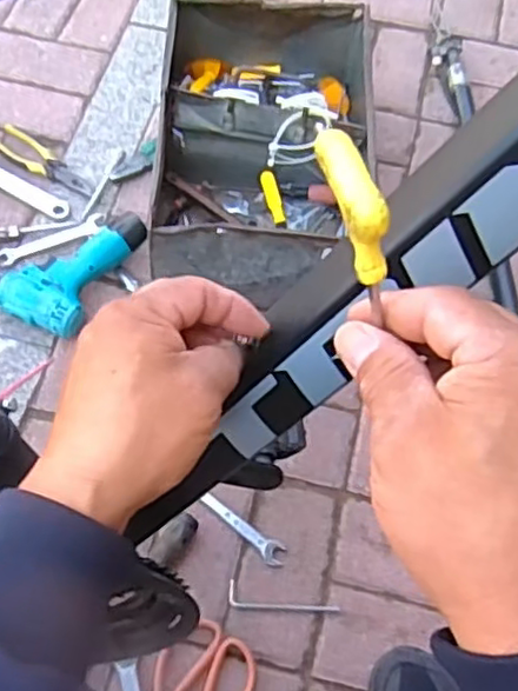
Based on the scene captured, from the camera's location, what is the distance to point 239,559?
2.794ft

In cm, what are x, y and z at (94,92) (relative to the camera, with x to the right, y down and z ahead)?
(-25.1, -38.7, 112.9)

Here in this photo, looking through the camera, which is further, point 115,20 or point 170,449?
point 115,20

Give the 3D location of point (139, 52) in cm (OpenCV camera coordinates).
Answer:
(-18.9, -46.3, 116.6)

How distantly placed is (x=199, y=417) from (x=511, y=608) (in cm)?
15.6

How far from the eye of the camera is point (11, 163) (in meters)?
1.057

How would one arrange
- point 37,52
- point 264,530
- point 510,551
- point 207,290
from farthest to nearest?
point 37,52 → point 264,530 → point 207,290 → point 510,551

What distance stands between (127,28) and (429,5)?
0.492 metres

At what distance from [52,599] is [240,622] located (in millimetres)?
555

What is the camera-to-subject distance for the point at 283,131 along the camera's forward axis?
93.4cm

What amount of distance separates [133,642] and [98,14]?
3.243ft

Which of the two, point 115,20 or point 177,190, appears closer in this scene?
point 177,190

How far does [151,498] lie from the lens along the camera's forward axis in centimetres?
33.7

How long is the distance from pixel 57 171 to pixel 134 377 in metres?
0.802

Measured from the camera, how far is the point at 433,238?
339mm

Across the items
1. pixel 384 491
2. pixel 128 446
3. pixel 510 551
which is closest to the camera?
pixel 510 551

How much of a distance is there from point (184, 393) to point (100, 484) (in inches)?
2.10

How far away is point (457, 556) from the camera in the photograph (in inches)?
9.54

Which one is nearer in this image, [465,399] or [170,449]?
[465,399]

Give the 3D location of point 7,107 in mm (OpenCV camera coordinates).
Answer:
(-373, -353, 1096)

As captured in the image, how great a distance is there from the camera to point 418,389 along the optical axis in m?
0.271

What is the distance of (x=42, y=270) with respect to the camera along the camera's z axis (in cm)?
94.3

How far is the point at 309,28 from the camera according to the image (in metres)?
1.025
